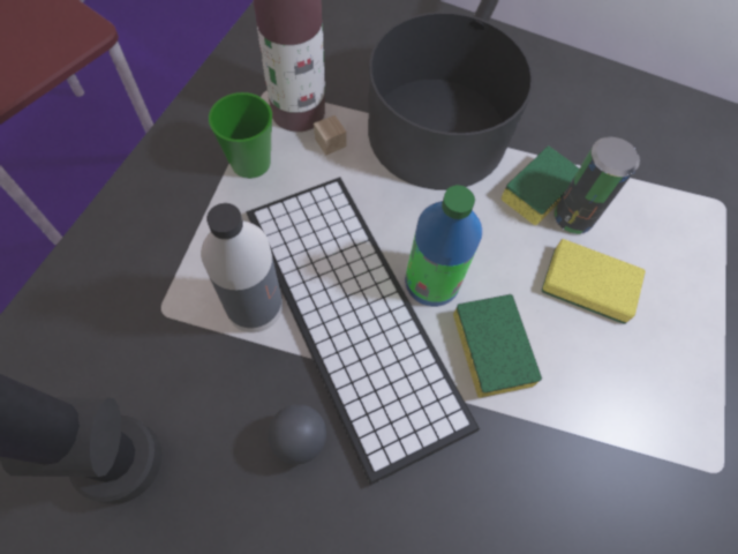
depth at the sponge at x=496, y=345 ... 64.5 cm
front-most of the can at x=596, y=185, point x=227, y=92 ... the can at x=596, y=185
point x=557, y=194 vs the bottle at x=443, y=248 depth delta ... 15.5 cm
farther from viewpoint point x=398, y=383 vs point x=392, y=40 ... point x=392, y=40
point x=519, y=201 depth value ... 73.8 cm
